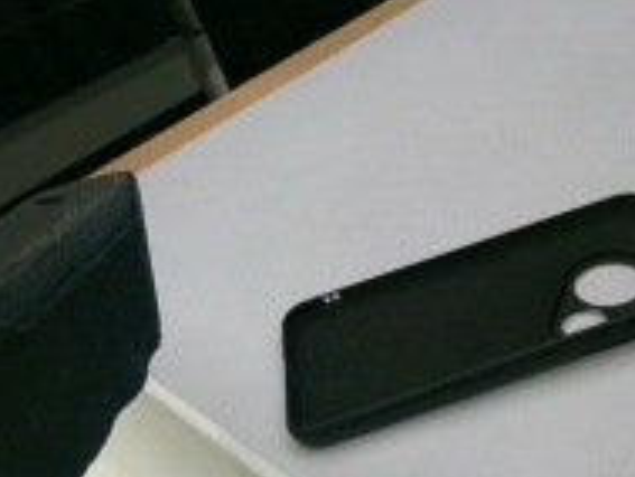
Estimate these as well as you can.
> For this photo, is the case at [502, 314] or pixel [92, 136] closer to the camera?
The case at [502, 314]
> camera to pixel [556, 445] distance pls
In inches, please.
8.9 in
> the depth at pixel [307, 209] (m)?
0.411 m
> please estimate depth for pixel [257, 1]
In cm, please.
254.5 cm
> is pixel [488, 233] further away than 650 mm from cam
No
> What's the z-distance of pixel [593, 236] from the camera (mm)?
303 mm
